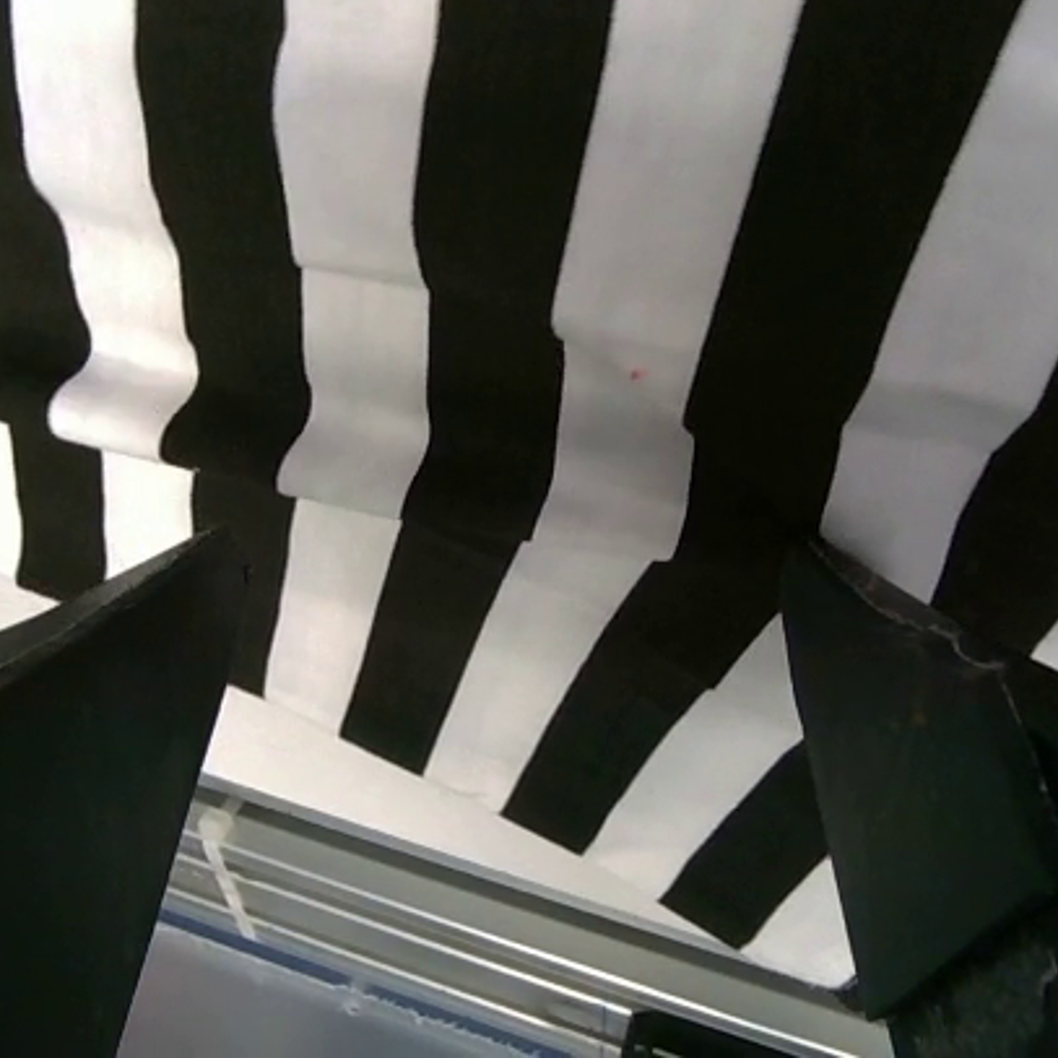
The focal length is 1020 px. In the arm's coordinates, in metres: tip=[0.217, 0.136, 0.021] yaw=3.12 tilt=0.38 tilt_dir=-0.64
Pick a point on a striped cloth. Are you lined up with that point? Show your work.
Striped cloth: at (521, 214)
Where the gripper would land: (542, 502)
Error right in the image ≈ -0.003 m
Error up in the image ≈ 0.049 m
Image right, in the arm's axes = (cos(yaw), sin(yaw)) = (cos(3.12), sin(3.12)) = (-1.000, 0.022)
Image up, in the arm's axes = (-sin(yaw), cos(yaw)) = (-0.022, -1.000)
Move = error right × image right + error up × image up = -0.003 × (-1.000, 0.022) + 0.049 × (-0.022, -1.000) = (0.002, -0.049) m
Target = tip + move = (0.217, 0.136) + (0.002, -0.049) = (0.219, 0.087) m
Length of the move = √(0.002² + (-0.049)²) = 0.049 m
Lined up (within 0.02 m)? 0.049 ≥ 0.02, so no
